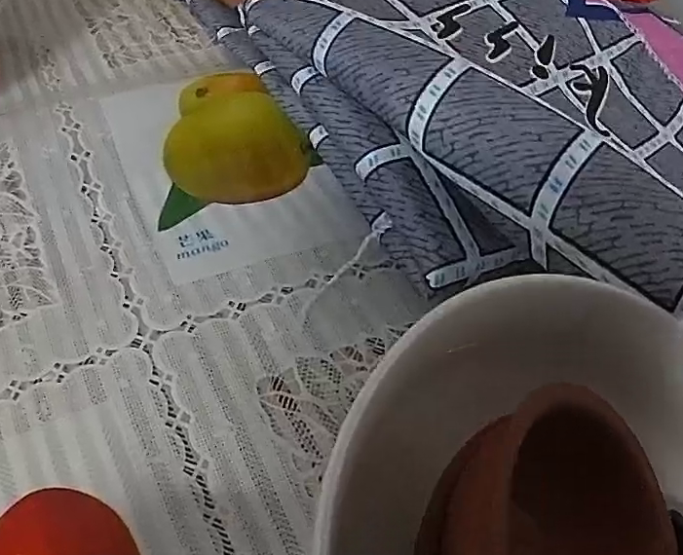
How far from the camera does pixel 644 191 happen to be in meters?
0.137

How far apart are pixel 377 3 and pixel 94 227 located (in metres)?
0.133

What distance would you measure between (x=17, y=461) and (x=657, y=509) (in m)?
0.164

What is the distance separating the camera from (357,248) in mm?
196

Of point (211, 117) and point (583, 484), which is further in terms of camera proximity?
point (211, 117)

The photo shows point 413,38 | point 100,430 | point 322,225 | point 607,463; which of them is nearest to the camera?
point 607,463

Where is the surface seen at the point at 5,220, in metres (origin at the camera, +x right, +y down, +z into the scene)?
(-0.112, -0.025, 0.182)

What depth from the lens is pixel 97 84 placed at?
23.1 centimetres

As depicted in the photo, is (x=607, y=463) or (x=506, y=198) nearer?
(x=607, y=463)

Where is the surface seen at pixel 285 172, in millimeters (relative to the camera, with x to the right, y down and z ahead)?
(-19, -38, 212)

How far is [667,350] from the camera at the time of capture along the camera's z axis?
0.128 meters

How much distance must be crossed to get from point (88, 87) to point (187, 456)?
6.56 inches

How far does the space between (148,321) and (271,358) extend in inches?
1.48

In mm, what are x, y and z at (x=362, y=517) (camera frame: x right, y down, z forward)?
(5, 42, 100)

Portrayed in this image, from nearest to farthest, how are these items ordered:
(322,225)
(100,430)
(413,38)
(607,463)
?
(607,463)
(100,430)
(413,38)
(322,225)

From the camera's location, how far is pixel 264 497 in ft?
0.476

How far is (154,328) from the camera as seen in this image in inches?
6.59

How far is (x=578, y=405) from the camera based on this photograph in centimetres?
11.6

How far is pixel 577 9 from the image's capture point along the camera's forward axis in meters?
0.238

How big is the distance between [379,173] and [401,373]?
90 millimetres

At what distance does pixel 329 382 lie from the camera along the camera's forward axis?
0.548 ft

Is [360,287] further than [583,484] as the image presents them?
Yes

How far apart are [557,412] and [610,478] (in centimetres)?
2.6
